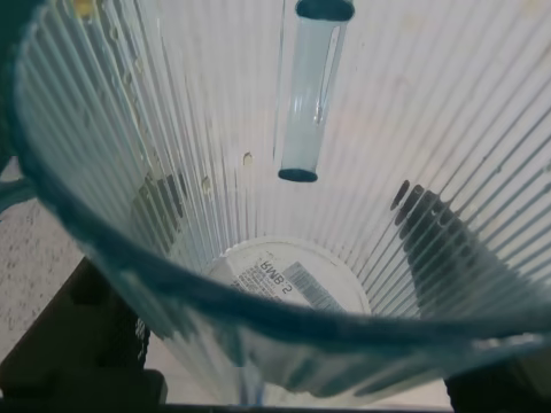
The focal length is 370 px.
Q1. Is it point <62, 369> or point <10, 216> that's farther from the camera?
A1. point <10, 216>

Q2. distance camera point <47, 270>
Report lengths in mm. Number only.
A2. 268

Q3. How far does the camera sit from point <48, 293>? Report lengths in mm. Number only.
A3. 270

